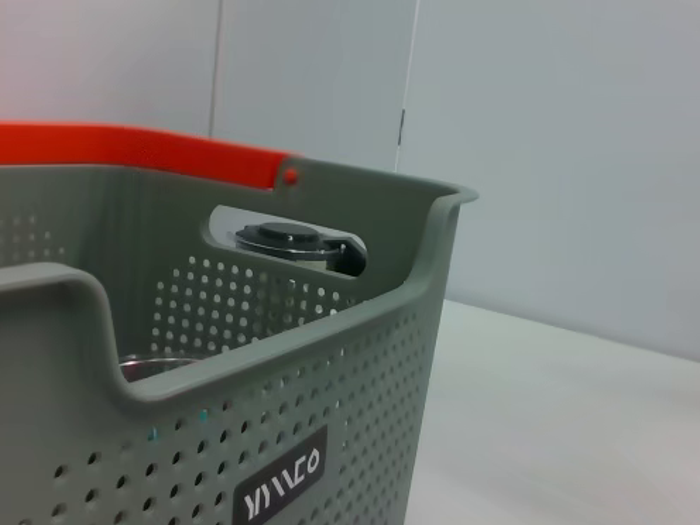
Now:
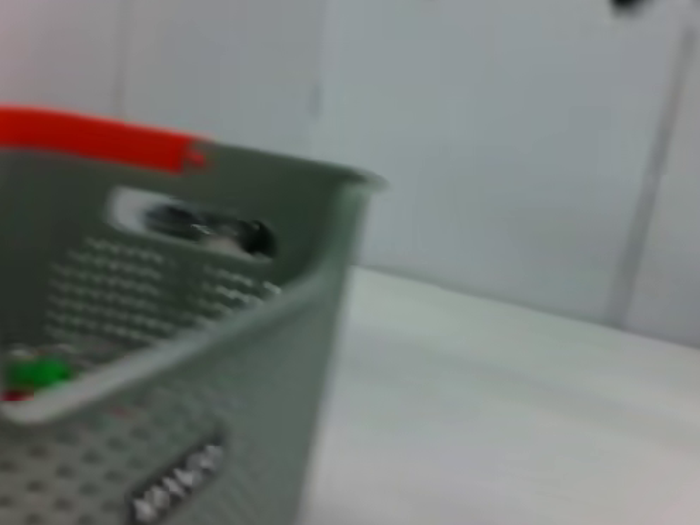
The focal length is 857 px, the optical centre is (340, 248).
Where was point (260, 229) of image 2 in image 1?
[348, 250]
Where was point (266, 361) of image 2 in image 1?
[367, 367]
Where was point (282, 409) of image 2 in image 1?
[383, 419]
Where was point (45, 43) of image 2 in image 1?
[150, 74]
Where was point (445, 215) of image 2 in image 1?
[538, 244]
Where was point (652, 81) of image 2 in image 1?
out of view
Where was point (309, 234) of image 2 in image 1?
[406, 249]
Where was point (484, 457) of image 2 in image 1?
[589, 486]
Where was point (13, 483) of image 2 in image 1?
[130, 463]
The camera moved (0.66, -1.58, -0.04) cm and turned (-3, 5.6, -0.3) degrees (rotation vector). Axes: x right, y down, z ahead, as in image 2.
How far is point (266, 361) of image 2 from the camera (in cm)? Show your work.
Same point in image 1: (367, 367)
Lens distortion: small
With the camera's turn undone = (367, 367) rotated by (3, -5.6, 0.3) degrees = (283, 322)
Parallax in y = 322 − 361 = -39 px
Pixels from centre = 322 − 248 = 74 px
Depth = (focal length × move down − pixels from centre × move ahead) / parallax = (857 × (-1.58) − 74 × (-0.04)) / (-39) = (-1354.06 − (-2.96)) / (-39) = -1351.1 / (-39) = 34.6 cm
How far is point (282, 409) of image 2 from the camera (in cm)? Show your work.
Same point in image 1: (383, 419)
Lens distortion: small
With the camera's turn undone = (383, 419) rotated by (3, -5.6, 0.3) degrees = (298, 373)
Parallax in y = 373 − 409 = -36 px
Pixels from centre = 373 − 248 = 125 px
Depth = (focal length × move down − pixels from centre × move ahead) / parallax = (857 × (-1.58) − 125 × (-0.04)) / (-36) = (-1354.06 − (-5)) / (-36) = -1349.06 / (-36) = 37.5 cm
